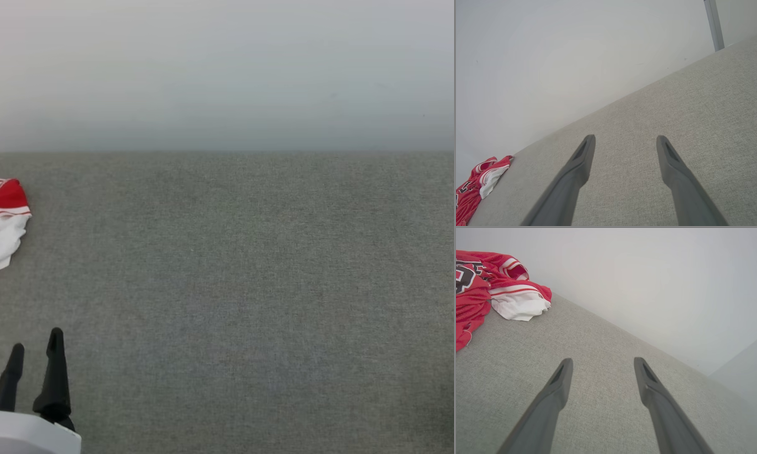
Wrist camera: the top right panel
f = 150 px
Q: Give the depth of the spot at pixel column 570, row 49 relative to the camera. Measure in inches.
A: The spot at pixel column 570, row 49 sits about 22.0 inches away.
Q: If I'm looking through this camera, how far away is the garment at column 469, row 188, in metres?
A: About 0.534 metres from the camera.
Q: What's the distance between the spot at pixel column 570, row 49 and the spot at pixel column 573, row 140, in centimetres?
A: Straight line: 33.0 centimetres.
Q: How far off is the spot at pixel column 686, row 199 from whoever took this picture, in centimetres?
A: About 6.3 centimetres from the camera.
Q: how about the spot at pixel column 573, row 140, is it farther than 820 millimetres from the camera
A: no
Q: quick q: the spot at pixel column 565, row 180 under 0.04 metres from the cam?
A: no
